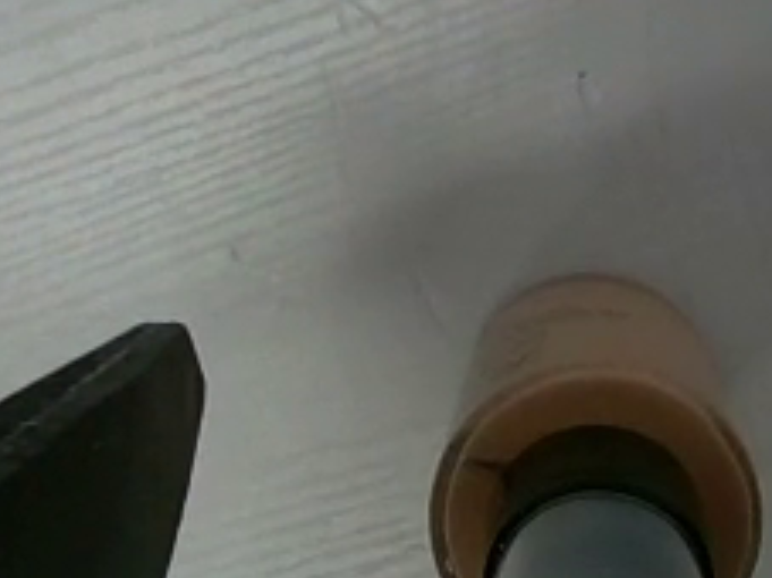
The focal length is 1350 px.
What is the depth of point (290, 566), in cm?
19.9
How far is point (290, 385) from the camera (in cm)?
19.6
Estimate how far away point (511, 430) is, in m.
0.14
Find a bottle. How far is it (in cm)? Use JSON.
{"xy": [600, 528], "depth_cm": 12.1}
